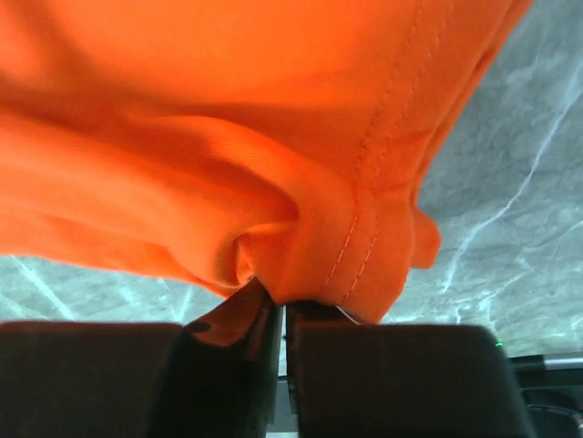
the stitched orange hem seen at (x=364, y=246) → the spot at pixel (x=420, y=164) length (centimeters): 3
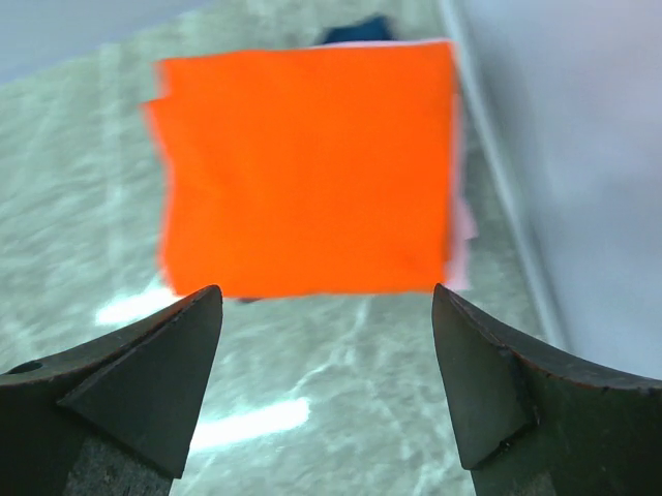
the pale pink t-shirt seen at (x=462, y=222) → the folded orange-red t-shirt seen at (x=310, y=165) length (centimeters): 12
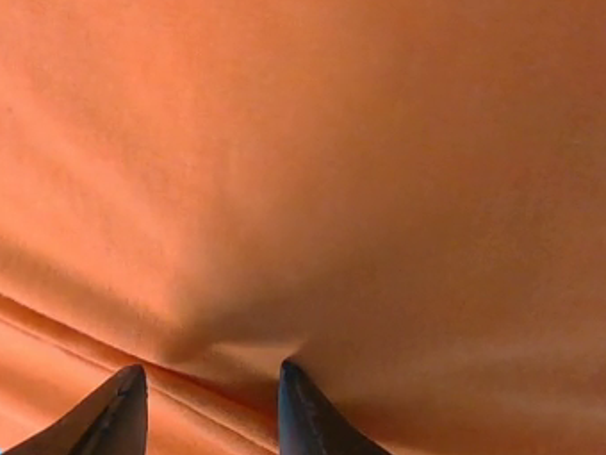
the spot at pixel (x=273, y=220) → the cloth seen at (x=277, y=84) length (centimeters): 2
